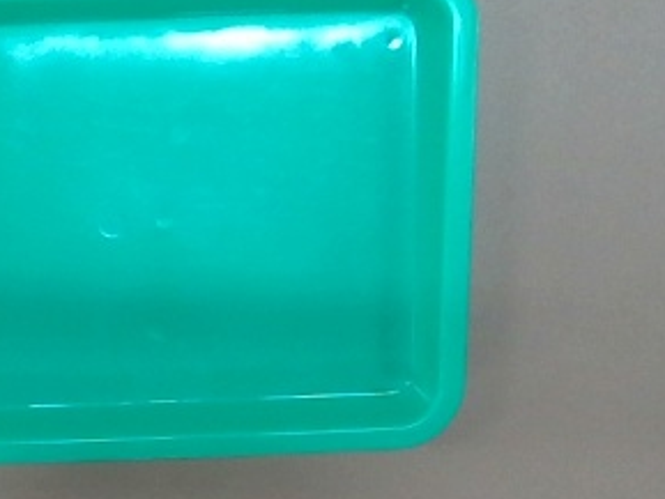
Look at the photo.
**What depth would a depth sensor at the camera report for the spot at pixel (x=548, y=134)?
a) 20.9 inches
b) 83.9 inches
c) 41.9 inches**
a)

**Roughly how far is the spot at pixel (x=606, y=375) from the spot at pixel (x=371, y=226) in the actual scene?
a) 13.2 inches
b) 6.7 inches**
b)

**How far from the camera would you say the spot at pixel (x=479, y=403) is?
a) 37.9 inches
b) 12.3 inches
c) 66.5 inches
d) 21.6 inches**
d)

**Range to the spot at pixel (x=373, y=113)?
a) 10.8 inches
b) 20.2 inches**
b)

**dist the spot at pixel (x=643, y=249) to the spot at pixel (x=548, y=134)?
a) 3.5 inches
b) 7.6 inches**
a)

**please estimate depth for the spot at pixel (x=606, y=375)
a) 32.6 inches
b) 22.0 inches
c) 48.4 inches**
b)

